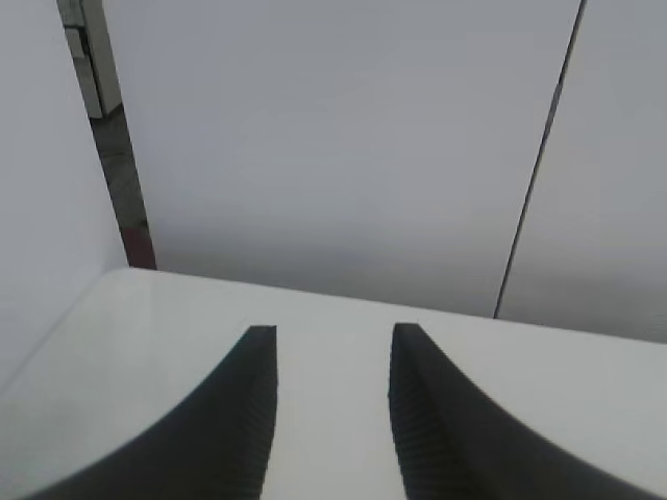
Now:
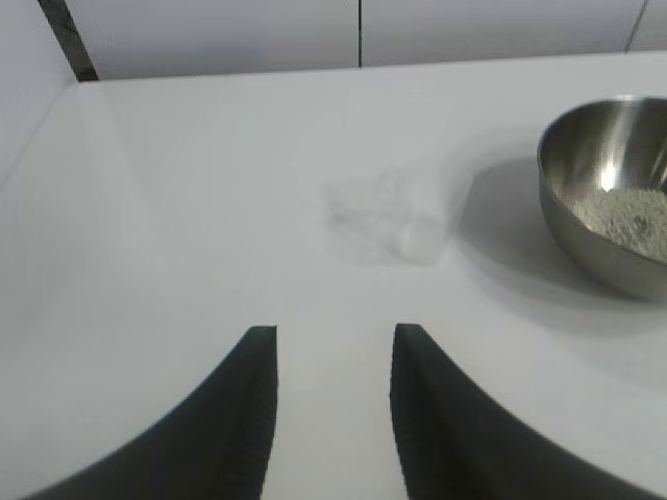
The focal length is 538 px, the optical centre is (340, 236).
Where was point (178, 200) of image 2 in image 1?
out of view
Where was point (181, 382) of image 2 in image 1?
out of view
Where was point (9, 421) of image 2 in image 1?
out of view
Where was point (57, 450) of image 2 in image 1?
out of view
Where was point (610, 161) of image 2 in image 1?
out of view
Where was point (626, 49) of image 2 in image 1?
out of view
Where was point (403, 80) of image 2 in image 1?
[601, 390]
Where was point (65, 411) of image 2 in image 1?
out of view
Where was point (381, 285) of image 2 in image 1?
out of view
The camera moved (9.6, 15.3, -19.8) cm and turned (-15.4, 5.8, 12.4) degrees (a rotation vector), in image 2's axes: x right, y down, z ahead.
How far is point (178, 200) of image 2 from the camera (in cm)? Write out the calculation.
Same point in image 1: out of view, so can't triangulate
Depth ≈ 55.3 cm
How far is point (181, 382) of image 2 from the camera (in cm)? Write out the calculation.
Same point in image 1: out of view, so can't triangulate
Depth ≈ 41.9 cm
